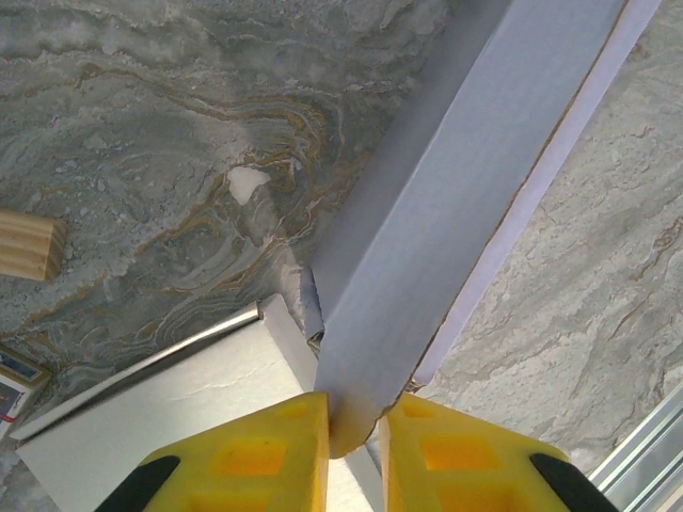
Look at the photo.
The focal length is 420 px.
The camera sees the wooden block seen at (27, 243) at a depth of 19.6 cm.
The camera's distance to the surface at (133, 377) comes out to 19.8 cm.
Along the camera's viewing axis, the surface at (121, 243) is 21.6 cm out.
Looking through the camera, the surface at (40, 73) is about 20.0 cm away.
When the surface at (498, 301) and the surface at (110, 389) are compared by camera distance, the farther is the surface at (498, 301).
